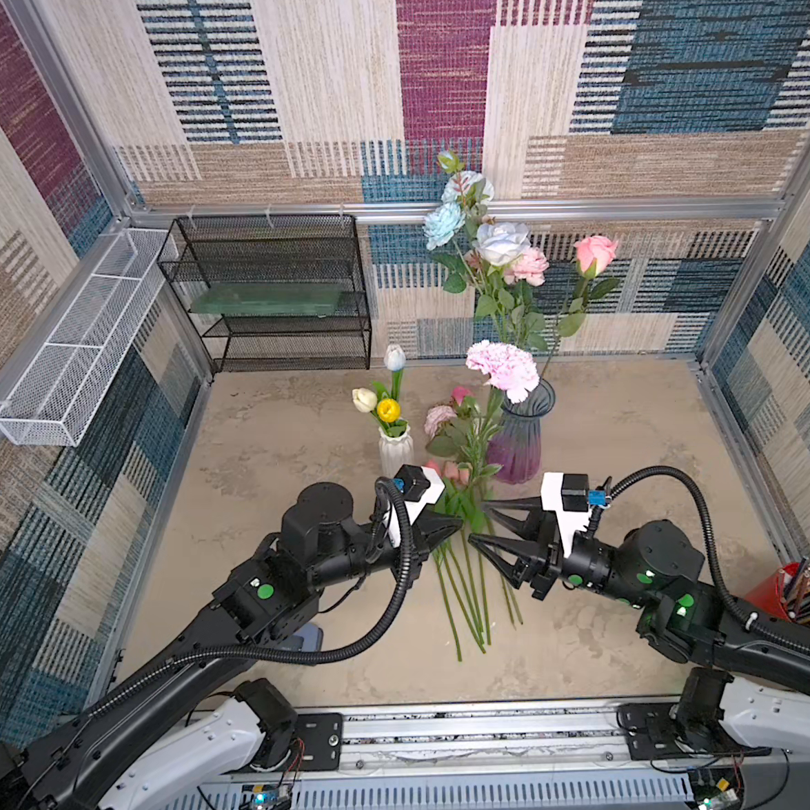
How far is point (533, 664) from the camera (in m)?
0.820
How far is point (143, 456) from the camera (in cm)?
100.8
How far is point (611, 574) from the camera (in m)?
0.571
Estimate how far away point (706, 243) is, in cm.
105.0
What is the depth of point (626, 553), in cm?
53.4
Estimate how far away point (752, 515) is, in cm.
98.3
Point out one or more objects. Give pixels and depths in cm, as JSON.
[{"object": "pale white tulip back", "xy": [394, 358], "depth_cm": 81.4}, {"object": "yellow tulip", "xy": [389, 410], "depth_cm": 73.7}, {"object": "black mesh shelf rack", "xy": [256, 289], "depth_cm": 108.8}, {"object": "green pad on shelf", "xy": [218, 298], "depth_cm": 100.1}]
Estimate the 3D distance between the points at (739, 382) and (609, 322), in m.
0.313
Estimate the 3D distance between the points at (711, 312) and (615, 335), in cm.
20.9
